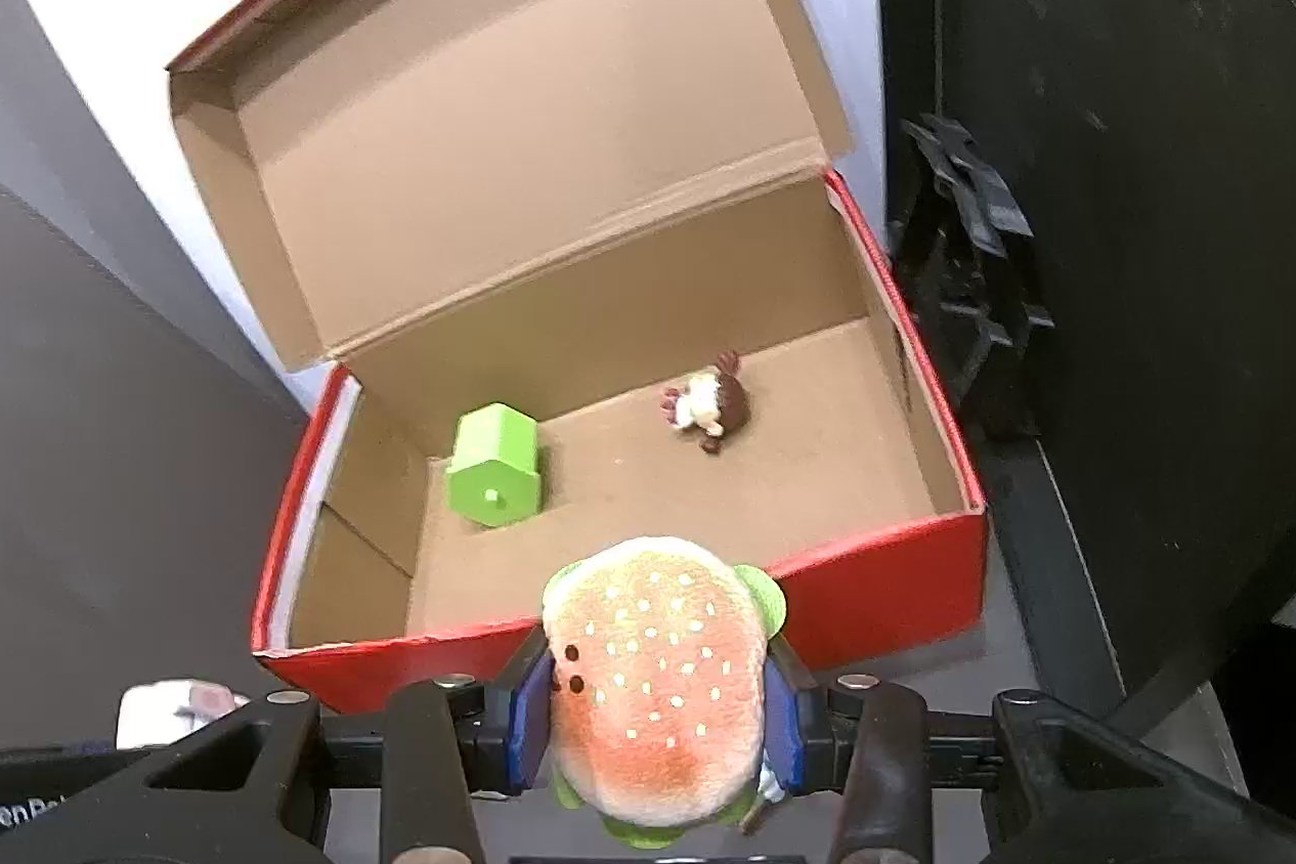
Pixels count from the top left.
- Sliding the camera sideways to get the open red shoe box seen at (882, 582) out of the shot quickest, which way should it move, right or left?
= left
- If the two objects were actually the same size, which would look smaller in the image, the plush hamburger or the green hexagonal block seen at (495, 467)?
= the green hexagonal block
